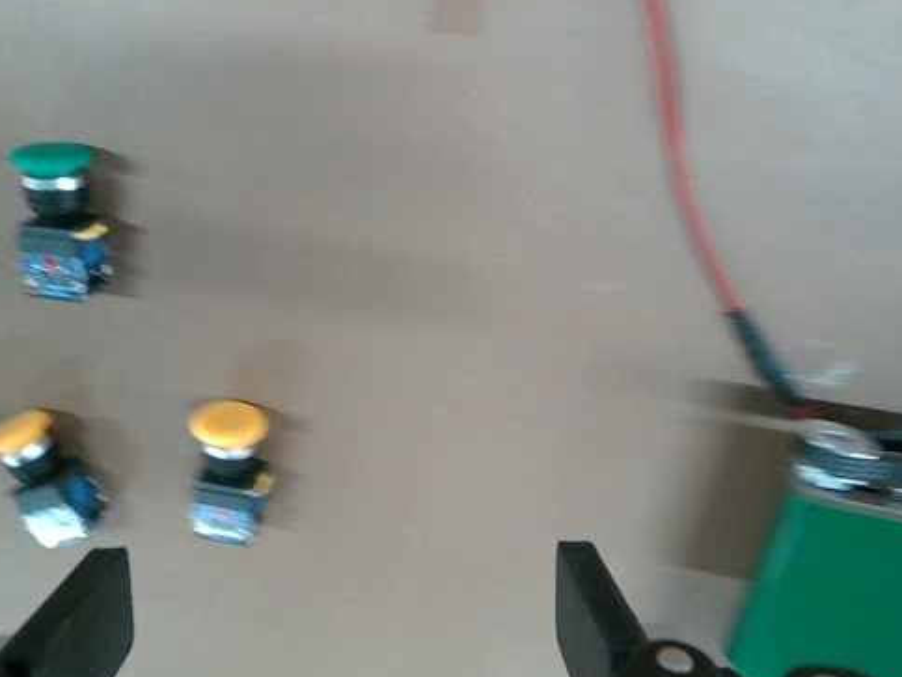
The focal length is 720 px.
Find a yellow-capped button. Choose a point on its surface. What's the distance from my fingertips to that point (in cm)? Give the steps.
Where the fingertips would meet: at (348, 561), depth ≈ 16.4 cm
Yellow-capped button: at (224, 424), depth ≈ 39.8 cm
Ahead = object depth − fingertip depth = 39.8 − 16.4 = 23.4 cm
Right of the fingertips ≈ -8.3 cm
Down from the fingertips ≈ 1.3 cm
Distance = √(ahead² + right² + down²) = √(23.4² + (-8.3)² + 1.3²) = 24.9 cm
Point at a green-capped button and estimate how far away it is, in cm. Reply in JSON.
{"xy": [41, 159], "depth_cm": 35.6}
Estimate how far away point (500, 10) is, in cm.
32.5
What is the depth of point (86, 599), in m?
0.13
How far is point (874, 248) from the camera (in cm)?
33.3
